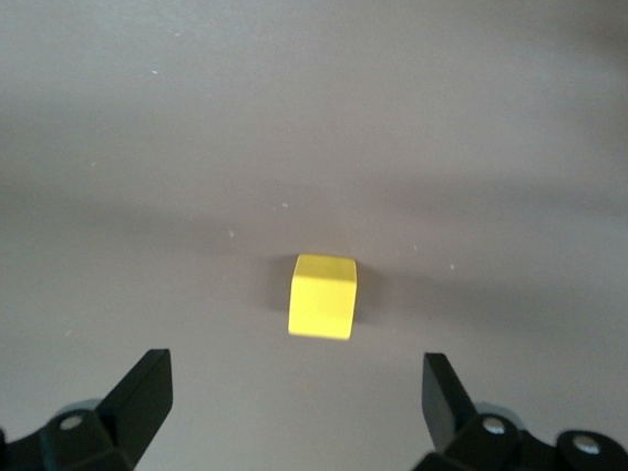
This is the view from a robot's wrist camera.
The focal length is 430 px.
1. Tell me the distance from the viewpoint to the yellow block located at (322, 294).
32.8 cm
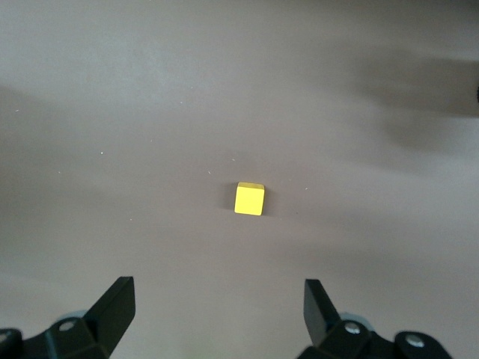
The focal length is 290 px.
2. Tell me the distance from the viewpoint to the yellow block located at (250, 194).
52.5 cm
